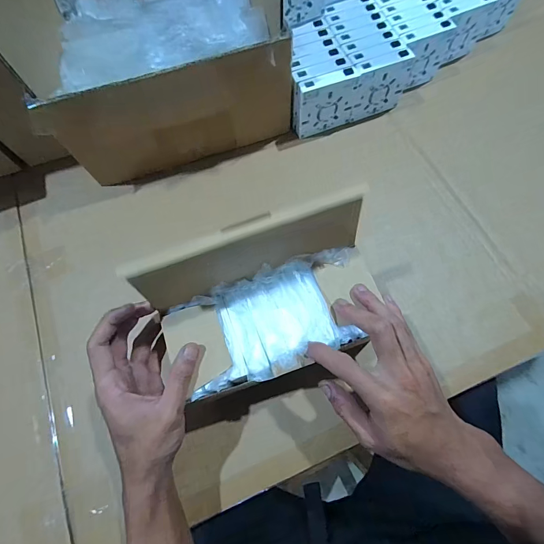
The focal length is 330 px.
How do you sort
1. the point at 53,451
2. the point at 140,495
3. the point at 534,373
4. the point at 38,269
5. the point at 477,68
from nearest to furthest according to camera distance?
the point at 140,495 < the point at 53,451 < the point at 38,269 < the point at 477,68 < the point at 534,373

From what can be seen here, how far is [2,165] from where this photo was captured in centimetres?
48.7

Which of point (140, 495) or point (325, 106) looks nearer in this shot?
point (140, 495)

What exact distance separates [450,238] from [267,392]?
0.324m

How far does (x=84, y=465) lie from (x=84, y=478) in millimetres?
13

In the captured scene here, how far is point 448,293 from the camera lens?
0.423 m

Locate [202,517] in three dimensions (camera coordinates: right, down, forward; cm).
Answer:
(-7.2, 25.7, 34.3)

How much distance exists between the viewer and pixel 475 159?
48.7 centimetres

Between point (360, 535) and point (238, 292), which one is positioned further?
point (360, 535)

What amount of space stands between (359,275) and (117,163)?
0.377 meters

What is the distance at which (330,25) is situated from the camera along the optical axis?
474mm

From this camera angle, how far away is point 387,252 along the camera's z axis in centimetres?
44.3

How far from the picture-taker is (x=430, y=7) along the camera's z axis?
480 mm

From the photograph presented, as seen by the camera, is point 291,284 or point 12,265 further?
point 12,265

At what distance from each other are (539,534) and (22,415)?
519 millimetres

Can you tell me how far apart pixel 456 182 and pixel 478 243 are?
0.326ft

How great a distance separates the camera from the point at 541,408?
3.243 feet

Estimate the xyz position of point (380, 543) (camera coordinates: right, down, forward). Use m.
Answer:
(0.125, 0.310, 0.372)

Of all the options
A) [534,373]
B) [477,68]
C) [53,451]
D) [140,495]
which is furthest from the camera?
[534,373]

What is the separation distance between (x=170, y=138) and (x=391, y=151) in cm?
32.7

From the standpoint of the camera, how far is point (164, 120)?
44.1 cm

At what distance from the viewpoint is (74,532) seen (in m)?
0.342

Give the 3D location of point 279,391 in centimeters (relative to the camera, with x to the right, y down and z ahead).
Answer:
(1.1, 15.5, 42.3)
